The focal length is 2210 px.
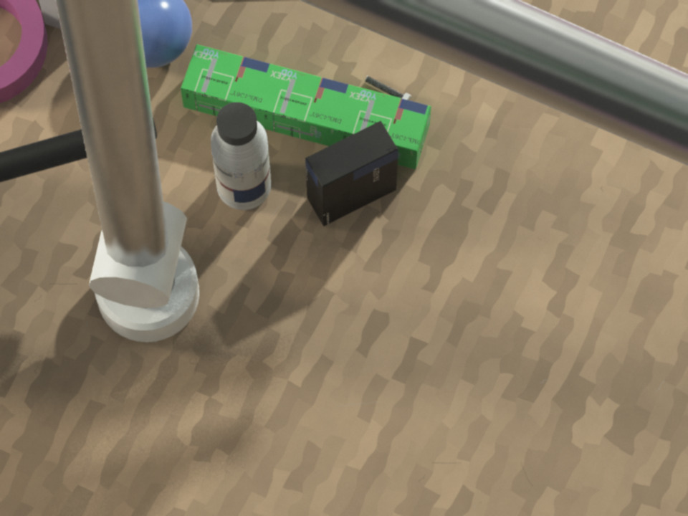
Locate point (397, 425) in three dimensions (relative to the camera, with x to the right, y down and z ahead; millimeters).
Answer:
(41, 127, 1684)

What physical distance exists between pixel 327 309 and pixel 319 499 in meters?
0.15

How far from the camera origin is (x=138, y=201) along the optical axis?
1.49 meters

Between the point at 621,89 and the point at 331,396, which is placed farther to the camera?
the point at 331,396

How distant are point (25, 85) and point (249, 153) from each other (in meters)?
0.23

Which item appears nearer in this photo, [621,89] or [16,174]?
[621,89]

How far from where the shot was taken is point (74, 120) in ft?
5.83

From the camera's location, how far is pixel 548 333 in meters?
1.71

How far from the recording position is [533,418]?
1686 millimetres

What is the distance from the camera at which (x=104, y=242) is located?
1.62 meters

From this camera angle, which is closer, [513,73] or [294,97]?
[513,73]

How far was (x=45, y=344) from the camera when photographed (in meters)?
1.71

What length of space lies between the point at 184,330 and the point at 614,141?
0.38m

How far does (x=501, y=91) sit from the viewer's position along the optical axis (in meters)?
1.79

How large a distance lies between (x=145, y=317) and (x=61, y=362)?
0.260 ft

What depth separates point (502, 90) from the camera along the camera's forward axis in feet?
5.86

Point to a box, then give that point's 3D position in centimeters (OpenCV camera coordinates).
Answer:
[302, 102], at (-3.3, -12.3, 174.3)

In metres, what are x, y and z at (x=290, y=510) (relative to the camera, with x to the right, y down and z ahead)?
(-0.040, 0.190, 1.660)
